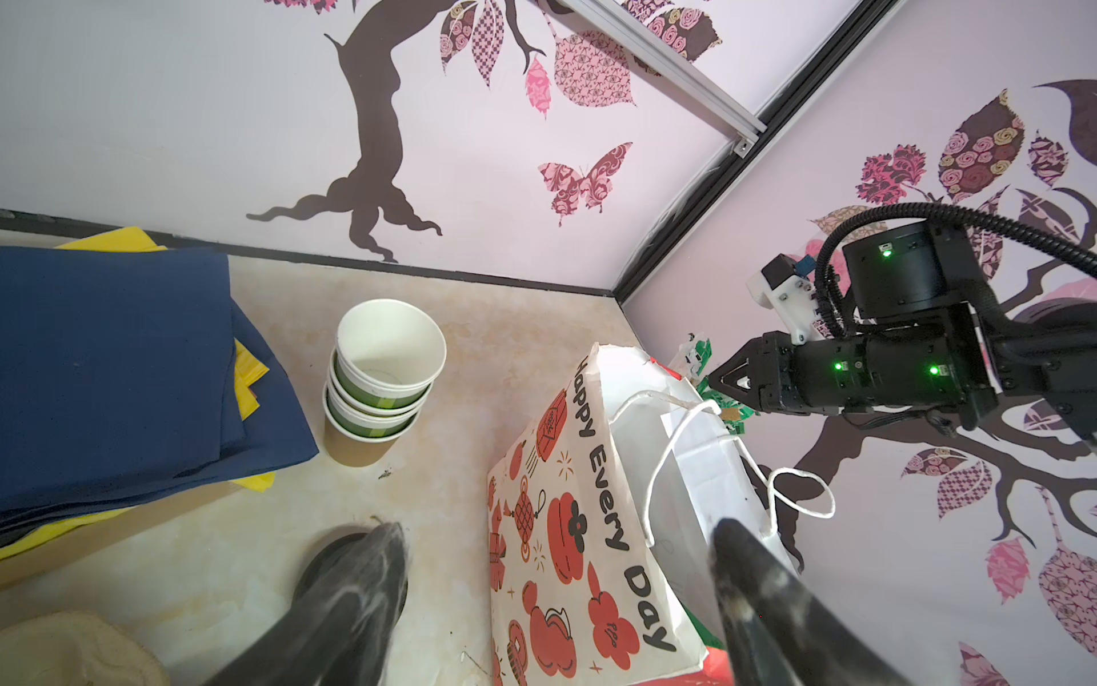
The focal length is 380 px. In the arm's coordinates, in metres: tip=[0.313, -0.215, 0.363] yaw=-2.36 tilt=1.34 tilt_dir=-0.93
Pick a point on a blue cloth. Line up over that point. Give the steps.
Blue cloth: at (116, 332)
Going straight down, the gripper lands: below the picture
Error right in the picture ≈ -0.255 m
Error up in the picture ≈ 0.202 m
Picture right, in the arm's axes = (cos(yaw), sin(yaw)) = (cos(-2.36), sin(-2.36)) = (-0.710, -0.704)
Picture up, in the arm's axes = (-sin(yaw), cos(yaw)) = (0.704, -0.710)
Move = error right · picture right + error up · picture up = -0.255 · (-0.710, -0.704) + 0.202 · (0.704, -0.710) = (0.323, 0.036) m
Goal = tip + move = (0.313, -0.215) + (0.323, 0.036) = (0.636, -0.179) m
Length of the move = √(0.323² + 0.036²) = 0.325 m
Lined up already (within 0.02 m)? 0.325 ≥ 0.02, so no
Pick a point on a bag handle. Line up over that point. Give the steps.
Bag handle: at (740, 449)
Going straight down, the gripper lands: below the picture
Error right in the picture ≈ 0.243 m
Error up in the picture ≈ 0.144 m
Picture right, in the arm's axes = (cos(yaw), sin(yaw)) = (cos(-2.36), sin(-2.36)) = (-0.710, -0.704)
Picture up, in the arm's axes = (-sin(yaw), cos(yaw)) = (0.704, -0.710)
Move = error right · picture right + error up · picture up = 0.243 · (-0.710, -0.704) + 0.144 · (0.704, -0.710) = (-0.071, -0.273) m
Goal = tip + move = (0.313, -0.215) + (-0.071, -0.273) = (0.242, -0.488) m
Length of the move = √((-0.071)² + (-0.273)²) = 0.282 m
Lined up already (within 0.02 m)? 0.282 ≥ 0.02, so no
